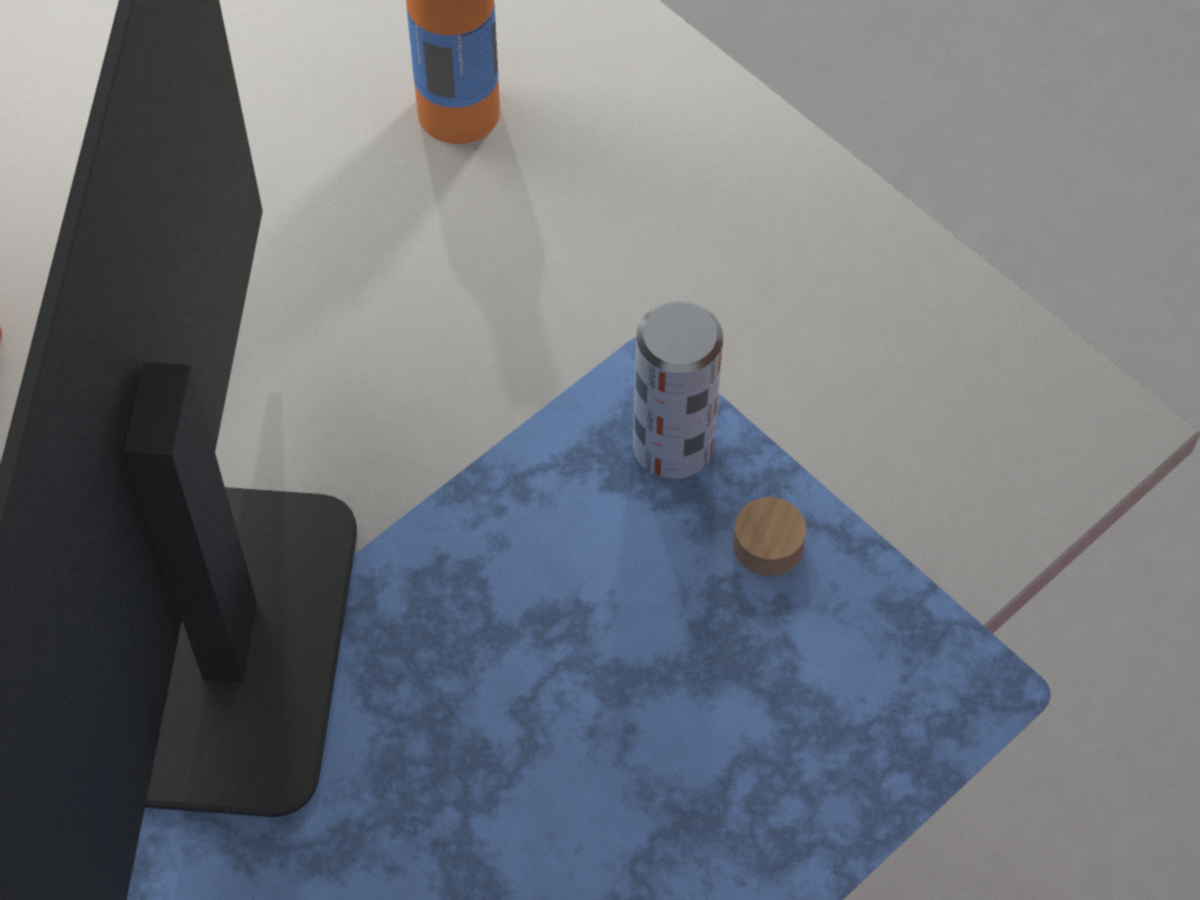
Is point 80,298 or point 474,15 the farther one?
point 474,15

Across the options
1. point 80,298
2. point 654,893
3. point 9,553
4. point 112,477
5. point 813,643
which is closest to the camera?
point 9,553

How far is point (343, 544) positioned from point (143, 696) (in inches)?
8.86

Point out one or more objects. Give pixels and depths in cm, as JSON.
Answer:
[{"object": "can", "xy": [676, 389], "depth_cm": 135.6}, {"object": "monitor", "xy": [152, 498], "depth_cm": 117.5}]

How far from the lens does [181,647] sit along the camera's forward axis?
54.23 inches

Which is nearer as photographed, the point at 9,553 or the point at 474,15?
the point at 9,553

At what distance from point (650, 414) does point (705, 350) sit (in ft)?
0.224

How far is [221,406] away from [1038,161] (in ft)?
4.733

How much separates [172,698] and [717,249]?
1.602 ft

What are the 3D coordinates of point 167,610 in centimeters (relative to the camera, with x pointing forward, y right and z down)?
(126.5, -24.6, 9.1)

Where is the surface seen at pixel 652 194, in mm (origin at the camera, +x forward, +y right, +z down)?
(1575, 37, -181)

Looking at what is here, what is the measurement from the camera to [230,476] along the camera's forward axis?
1454mm

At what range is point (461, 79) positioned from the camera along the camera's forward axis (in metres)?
1.539

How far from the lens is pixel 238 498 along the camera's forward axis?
1433mm

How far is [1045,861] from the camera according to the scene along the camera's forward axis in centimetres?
213.2

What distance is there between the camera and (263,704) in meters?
1.358

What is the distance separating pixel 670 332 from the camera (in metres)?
1.351

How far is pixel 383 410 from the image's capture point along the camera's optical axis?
1.481 metres
